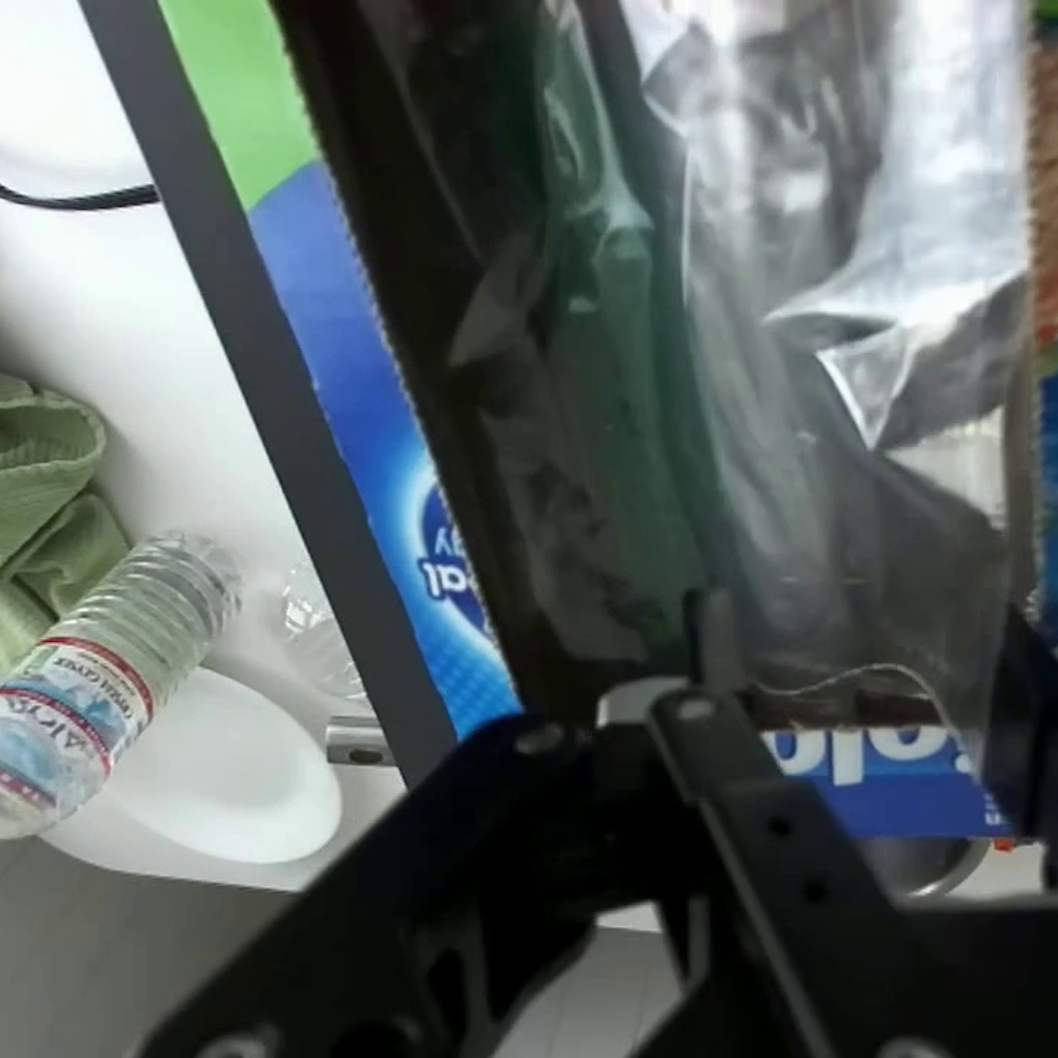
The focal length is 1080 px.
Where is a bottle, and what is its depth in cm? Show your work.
Pixel: (47, 729)
Edges: (28, 656), (123, 750)
Apparent size = √((123 - 28)² + (750 - 656)²) = 134 px
Physical size ≈ 5.9 cm
Distance = focal length · physical size / apparent size = 1080 · 5.9 / 134 = 47.6 cm
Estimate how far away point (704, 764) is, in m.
0.11
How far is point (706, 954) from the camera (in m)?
0.11
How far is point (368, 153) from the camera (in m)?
0.15
